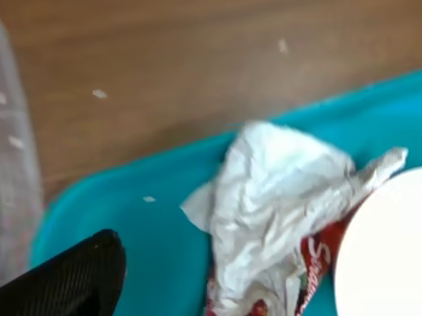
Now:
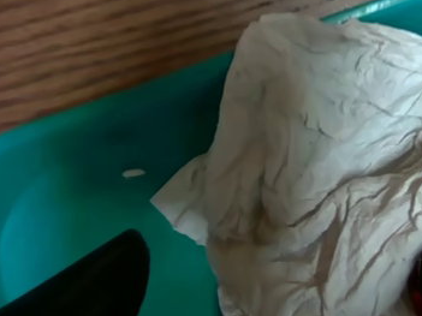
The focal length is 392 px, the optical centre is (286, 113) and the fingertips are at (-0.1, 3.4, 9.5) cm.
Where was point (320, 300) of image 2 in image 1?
[261, 245]
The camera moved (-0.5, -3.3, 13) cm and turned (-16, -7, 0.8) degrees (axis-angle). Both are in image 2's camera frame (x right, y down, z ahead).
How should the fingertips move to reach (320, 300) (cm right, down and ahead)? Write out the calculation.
Same point in image 1: (261, 245)
Lens distortion: small
With the camera's turn undone = (261, 245) rotated by (16, 7, -0.8) degrees = (310, 131)
Shift in y = 131 - 300 = -169 px
Pixels from centre = 131 - 113 = 18 px
Depth = (focal length × move down - pixels from centre × move ahead) / shift = (392 × (-3.3) - 18 × 13) / (-169) = (-1293.6 - 234) / (-169) = -1527.6 / (-169) = 9.0 cm
Right of the camera = (x - centre x) × depth / focal length = (320 - 286) × 9.0 / 392 = 0.8 cm
Down from the camera = (y - centre y) × depth / focal length = (300 - 113) × 9.0 / 392 = 4.3 cm
From the fingertips = (right, down, depth) - fingertips = (0.8, 4.3, 9.0) - (-0.1, 3.4, 9.5) = (0.9, 0.9, -0.5) cm
Would the fingertips close on that exact spot? yes
